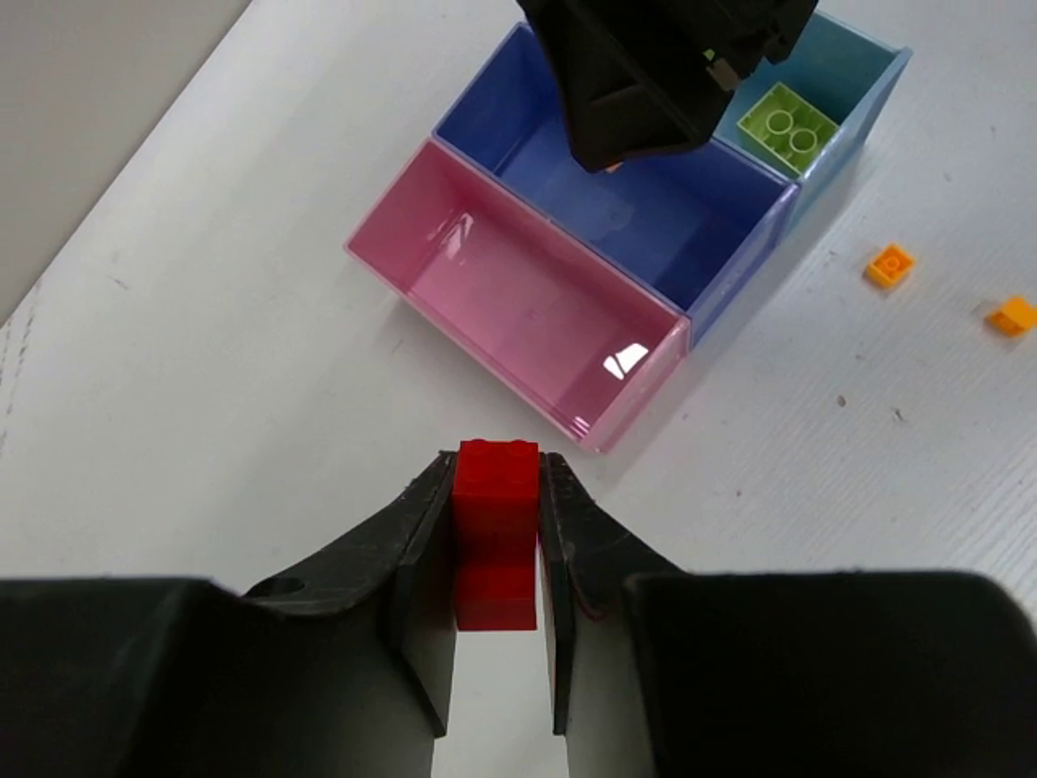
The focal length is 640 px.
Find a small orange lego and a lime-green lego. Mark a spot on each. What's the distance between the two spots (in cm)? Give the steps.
Small orange lego: at (895, 263), depth ≈ 32.0 cm
Lime-green lego: at (786, 130), depth ≈ 33.2 cm
Difference in the image plane ≈ 8.8 cm
Depth difference = 33.2 − 32.0 = 1.2 cm
Total distance = √(difference in the image plane² + depth difference²) = √(8.8² + 1.2²) = 8.9 cm
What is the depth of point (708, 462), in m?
0.336
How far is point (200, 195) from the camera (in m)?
0.450
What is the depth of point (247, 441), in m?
0.411
